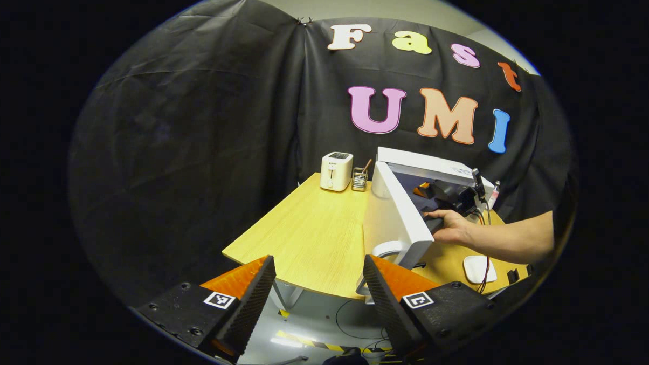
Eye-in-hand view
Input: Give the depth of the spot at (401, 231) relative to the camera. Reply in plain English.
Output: That's 19.9 cm.
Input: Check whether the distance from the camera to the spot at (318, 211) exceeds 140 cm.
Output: No.
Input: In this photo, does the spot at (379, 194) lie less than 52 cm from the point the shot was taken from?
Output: Yes.
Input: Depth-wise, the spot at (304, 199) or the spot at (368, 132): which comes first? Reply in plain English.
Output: The spot at (304, 199) sits closer.
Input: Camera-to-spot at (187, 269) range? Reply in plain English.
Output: Estimated at 39.5 cm.
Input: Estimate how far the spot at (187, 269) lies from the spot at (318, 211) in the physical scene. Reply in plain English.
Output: Around 57.5 cm, point to point.
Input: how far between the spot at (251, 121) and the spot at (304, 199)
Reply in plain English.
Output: 42.3 cm
